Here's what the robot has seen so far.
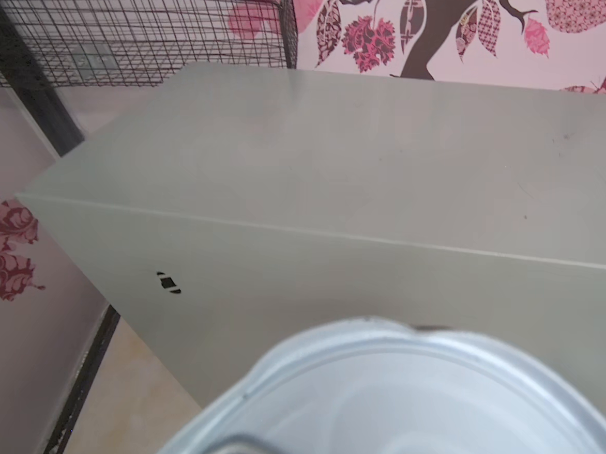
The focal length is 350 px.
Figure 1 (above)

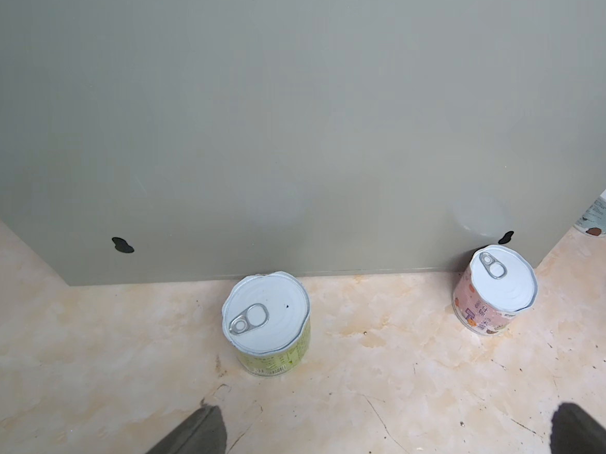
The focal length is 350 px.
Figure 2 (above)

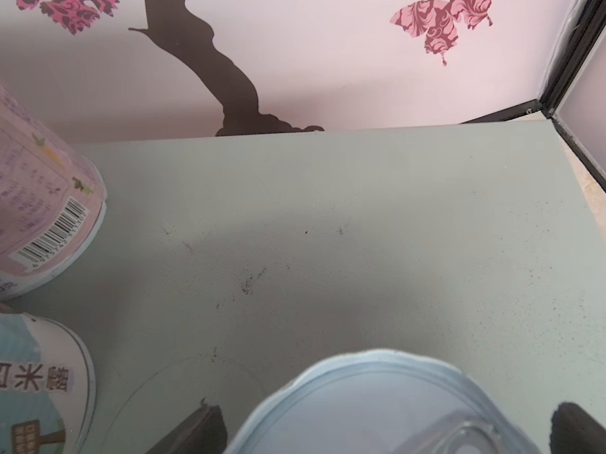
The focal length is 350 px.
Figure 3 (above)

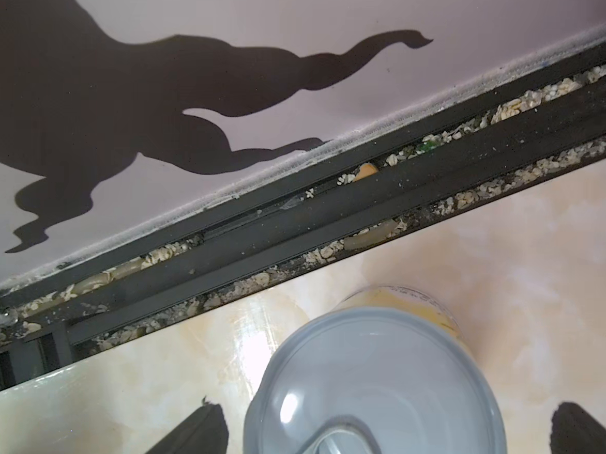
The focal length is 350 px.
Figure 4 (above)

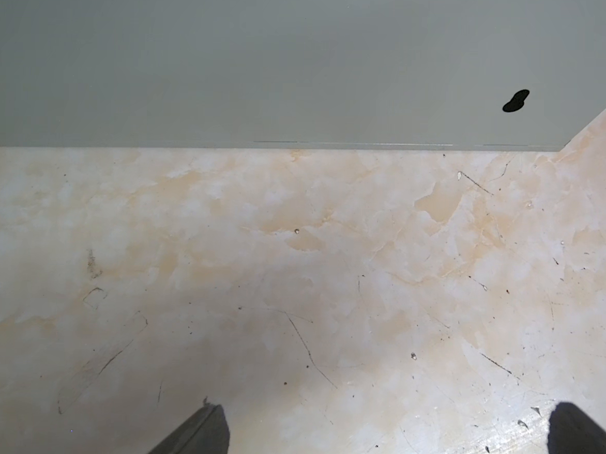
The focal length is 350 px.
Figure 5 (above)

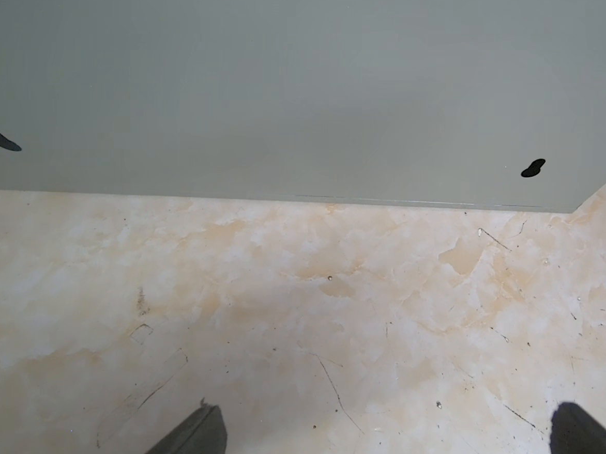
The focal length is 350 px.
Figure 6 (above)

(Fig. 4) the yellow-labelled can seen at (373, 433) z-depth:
97 mm.
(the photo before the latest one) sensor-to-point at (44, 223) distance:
302 mm.
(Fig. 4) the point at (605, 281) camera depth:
124 mm.
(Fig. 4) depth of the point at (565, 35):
166 mm.
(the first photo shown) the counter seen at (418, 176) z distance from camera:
223 mm.
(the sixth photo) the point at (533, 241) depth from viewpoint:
282 mm.
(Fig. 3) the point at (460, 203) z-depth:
160 mm.
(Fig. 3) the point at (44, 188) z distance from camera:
159 mm.
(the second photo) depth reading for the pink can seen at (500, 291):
318 mm.
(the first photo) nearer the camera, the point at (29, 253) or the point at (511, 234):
The point at (511, 234).
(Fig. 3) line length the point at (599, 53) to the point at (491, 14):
236 mm.
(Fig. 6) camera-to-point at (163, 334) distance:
290 mm.
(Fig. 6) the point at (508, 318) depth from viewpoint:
259 mm.
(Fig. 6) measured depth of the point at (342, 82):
197 mm.
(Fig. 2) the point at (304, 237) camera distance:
346 mm.
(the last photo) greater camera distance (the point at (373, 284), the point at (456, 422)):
The point at (373, 284).
